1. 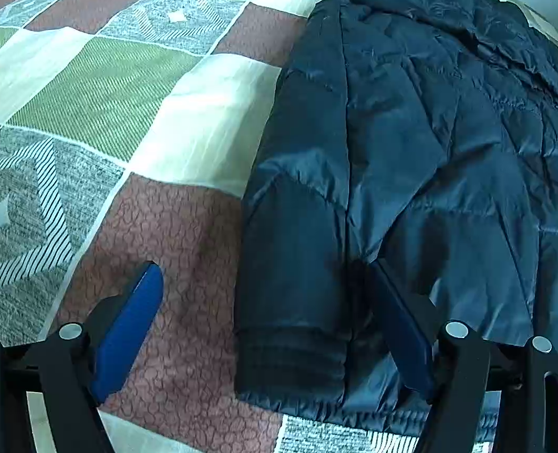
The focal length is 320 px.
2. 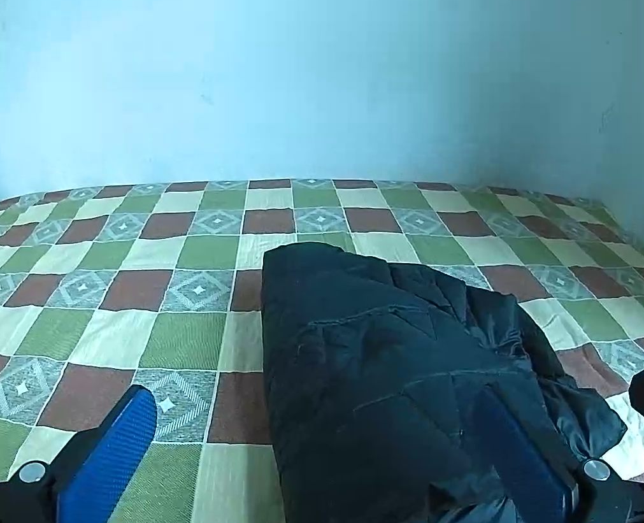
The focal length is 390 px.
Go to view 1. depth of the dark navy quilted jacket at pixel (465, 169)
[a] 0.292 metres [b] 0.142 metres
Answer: b
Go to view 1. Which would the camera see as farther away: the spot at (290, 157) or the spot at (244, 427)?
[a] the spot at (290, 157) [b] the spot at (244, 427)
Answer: a
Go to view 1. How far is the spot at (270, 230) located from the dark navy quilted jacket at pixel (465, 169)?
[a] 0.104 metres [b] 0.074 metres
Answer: a
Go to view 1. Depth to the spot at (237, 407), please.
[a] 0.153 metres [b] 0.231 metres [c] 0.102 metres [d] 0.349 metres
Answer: c
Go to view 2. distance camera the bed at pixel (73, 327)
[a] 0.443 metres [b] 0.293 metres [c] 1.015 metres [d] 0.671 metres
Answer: a
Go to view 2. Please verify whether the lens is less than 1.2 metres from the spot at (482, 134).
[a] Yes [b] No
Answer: a
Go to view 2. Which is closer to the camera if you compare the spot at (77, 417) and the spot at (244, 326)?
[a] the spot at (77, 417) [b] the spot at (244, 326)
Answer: a
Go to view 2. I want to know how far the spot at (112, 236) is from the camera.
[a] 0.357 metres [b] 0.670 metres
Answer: b
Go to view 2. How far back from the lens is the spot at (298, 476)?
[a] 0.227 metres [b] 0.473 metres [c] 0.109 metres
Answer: a
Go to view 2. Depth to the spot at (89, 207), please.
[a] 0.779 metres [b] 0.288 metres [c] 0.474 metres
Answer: a
